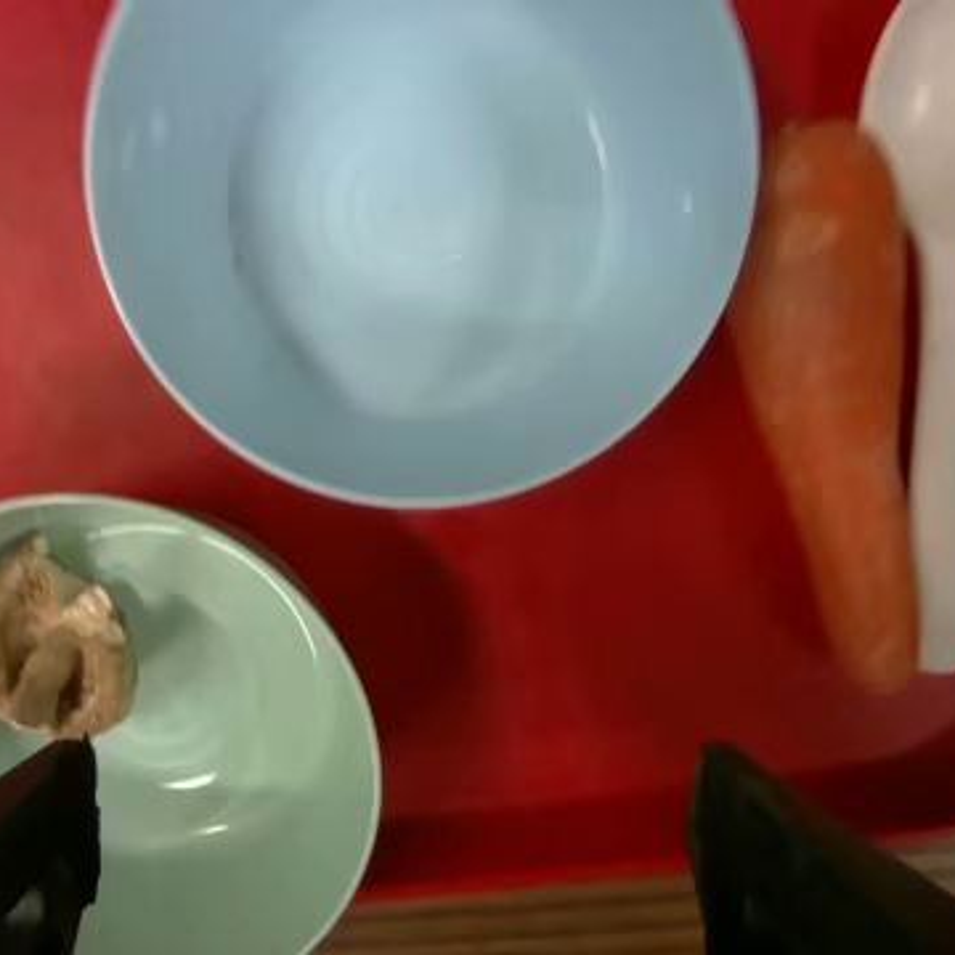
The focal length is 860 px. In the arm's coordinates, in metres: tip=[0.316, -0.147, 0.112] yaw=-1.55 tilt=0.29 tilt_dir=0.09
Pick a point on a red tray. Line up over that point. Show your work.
Red tray: pixel (576, 622)
Going straight down, the gripper lands at: (406, 538)
Error right in the picture ≈ 0.043 m
Error up in the picture ≈ -0.021 m
Picture right, in the arm's axes = (cos(yaw), sin(yaw)) = (cos(-1.55), sin(-1.55)) = (0.021, -1.000)
Picture up, in the arm's axes = (-sin(yaw), cos(yaw)) = (1.000, 0.021)
Move = error right * picture right + error up * picture up = 0.043 * (0.021, -1.000) + (-0.021) * (1.000, 0.021) = (-0.020, -0.043) m
Target = tip + move = (0.316, -0.147) + (-0.020, -0.043) = (0.296, -0.190) m
Length of the move = sqrt((-0.020)^2 + (-0.043)^2) = 0.047 m
Lined up before moving (within 0.02 m)? 0.047 >= 0.02, so no
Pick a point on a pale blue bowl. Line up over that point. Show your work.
Pale blue bowl: pixel (425, 187)
Going straight down, the gripper lands at: (406, 538)
Error right in the picture ≈ 0.004 m
Error up in the picture ≈ 0.082 m
Picture right, in the arm's axes = (cos(yaw), sin(yaw)) = (cos(-1.55), sin(-1.55)) = (0.021, -1.000)
Picture up, in the arm's axes = (-sin(yaw), cos(yaw)) = (1.000, 0.021)
Move = error right * picture right + error up * picture up = 0.004 * (0.021, -1.000) + 0.082 * (1.000, 0.021) = (0.082, -0.002) m
Target = tip + move = (0.316, -0.147) + (0.082, -0.002) = (0.398, -0.149) m
Length of the move = sqrt(0.082^2 + (-0.002)^2) = 0.082 m
Lined up before moving (within 0.02 m)? 0.082 >= 0.02, so no
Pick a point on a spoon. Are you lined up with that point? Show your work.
Spoon: pixel (943, 83)
Going straight down, the gripper lands at: (406, 538)
Error right in the picture ≈ 0.112 m
Error up in the picture ≈ 0.103 m
Picture right, in the arm's axes = (cos(yaw), sin(yaw)) = (cos(-1.55), sin(-1.55)) = (0.021, -1.000)
Picture up, in the arm's axes = (-sin(yaw), cos(yaw)) = (1.000, 0.021)
Move = error right * picture right + error up * picture up = 0.112 * (0.021, -1.000) + 0.103 * (1.000, 0.021) = (0.105, -0.110) m
Target = tip + move = (0.316, -0.147) + (0.105, -0.110) = (0.421, -0.257) m
Length of the move = sqrt(0.105^2 + (-0.110)^2) = 0.152 m
Lined up (within 0.02 m)? 0.152 >= 0.02, so no
